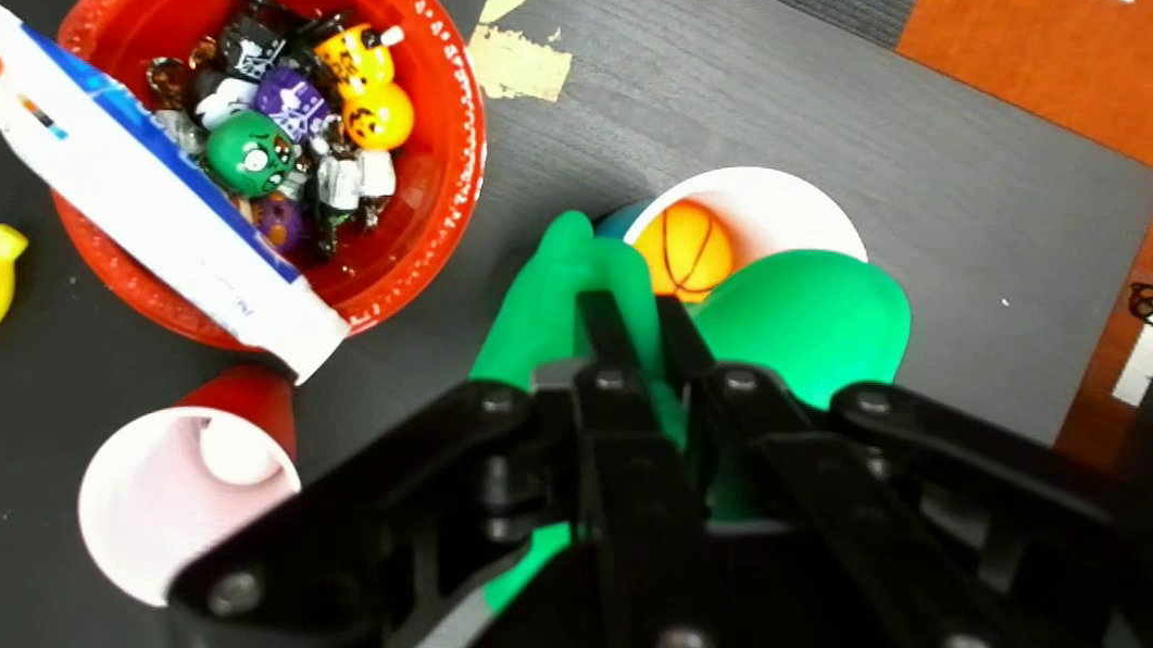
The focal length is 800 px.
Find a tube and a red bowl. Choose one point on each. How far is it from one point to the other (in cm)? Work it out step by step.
Tube: at (143, 192), depth ≈ 29.6 cm
Red bowl: at (463, 138), depth ≈ 33.3 cm
Gap in the image plane ≈ 12.1 cm
Depth gap = 33.3 - 29.6 = 3.7 cm
Straight-line distance = √(gap in the image plane² + depth gap²) = √(12.1² + 3.7²) = 12.7 cm
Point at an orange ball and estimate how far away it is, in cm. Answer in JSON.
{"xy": [685, 247], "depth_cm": 34.5}
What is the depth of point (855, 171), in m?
0.41
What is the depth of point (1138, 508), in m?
0.10
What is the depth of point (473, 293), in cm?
39.3
